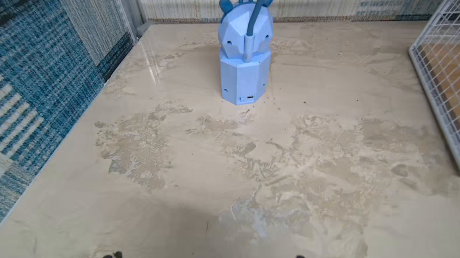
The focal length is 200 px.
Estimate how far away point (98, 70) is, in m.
0.383
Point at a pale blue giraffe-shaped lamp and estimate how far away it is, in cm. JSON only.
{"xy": [246, 25], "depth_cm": 20.3}
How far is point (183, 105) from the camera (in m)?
0.275
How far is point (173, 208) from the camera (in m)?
0.194
